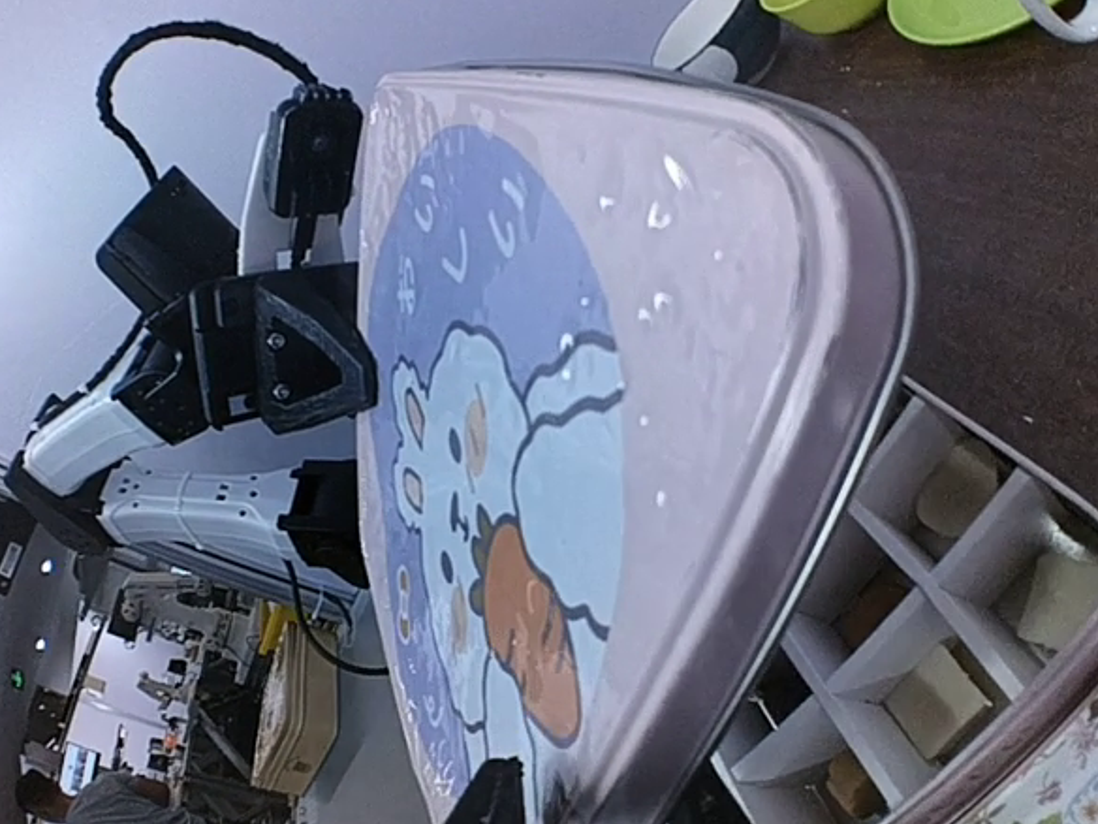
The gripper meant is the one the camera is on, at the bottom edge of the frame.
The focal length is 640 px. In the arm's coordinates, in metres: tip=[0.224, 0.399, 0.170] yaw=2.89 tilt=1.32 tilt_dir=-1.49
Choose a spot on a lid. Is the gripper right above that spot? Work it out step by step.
Lid: pixel (636, 324)
Spot straight below the gripper: (594, 784)
Gap right in the picture: about 0.051 m
Gap up in the picture: about 0.037 m
Picture right, in the arm's axes = (cos(yaw), sin(yaw)) = (cos(2.89), sin(2.89)) = (-0.969, 0.249)
Picture up, in the arm's axes = (-sin(yaw), cos(yaw)) = (-0.249, -0.969)
Move = gap right * picture right + gap up * picture up = 0.051 * (-0.969, 0.249) + 0.037 * (-0.249, -0.969) = (-0.059, -0.023) m
New position = tip + move = (0.224, 0.399) + (-0.059, -0.023) = (0.165, 0.376) m
Length of the move = sqrt((-0.059)^2 + (-0.023)^2) = 0.063 m
Lined up (within 0.02 m)? 0.063 >= 0.02, so no
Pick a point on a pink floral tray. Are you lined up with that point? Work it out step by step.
Pink floral tray: pixel (1083, 823)
Spot straight below the gripper: (594, 784)
Gap right in the picture: about 0.040 m
Gap up in the picture: about -0.022 m
Picture right, in the arm's axes = (cos(yaw), sin(yaw)) = (cos(2.89), sin(2.89)) = (-0.969, 0.249)
Picture up, in the arm's axes = (-sin(yaw), cos(yaw)) = (-0.249, -0.969)
Move = gap right * picture right + gap up * picture up = 0.040 * (-0.969, 0.249) + (-0.022) * (-0.249, -0.969) = (-0.033, 0.031) m
New position = tip + move = (0.224, 0.399) + (-0.033, 0.031) = (0.191, 0.430) m
Length of the move = sqrt((-0.033)^2 + 0.031^2) = 0.045 m
Lined up (within 0.02 m)? 0.045 >= 0.02, so no
